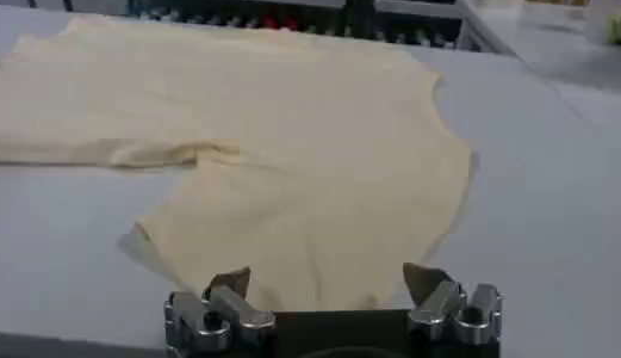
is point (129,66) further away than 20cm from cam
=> yes
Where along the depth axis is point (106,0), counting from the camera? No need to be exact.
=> ~60in
